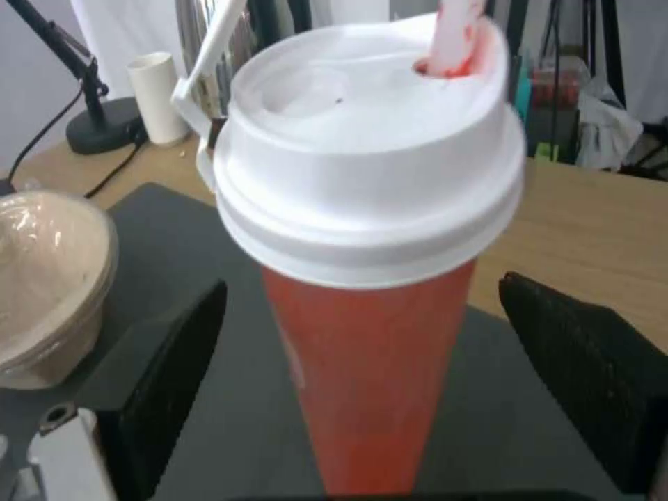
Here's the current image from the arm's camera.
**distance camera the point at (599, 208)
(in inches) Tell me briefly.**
15.1in.

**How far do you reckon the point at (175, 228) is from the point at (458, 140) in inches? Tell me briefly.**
Close to 15.7in.

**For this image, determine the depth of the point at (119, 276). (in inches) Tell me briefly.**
Close to 14.1in.

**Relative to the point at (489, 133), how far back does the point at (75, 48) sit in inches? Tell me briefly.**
19.3in, approximately.

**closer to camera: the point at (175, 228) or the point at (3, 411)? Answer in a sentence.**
The point at (3, 411) is closest.

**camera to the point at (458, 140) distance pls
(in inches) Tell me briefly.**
Close to 2.8in.

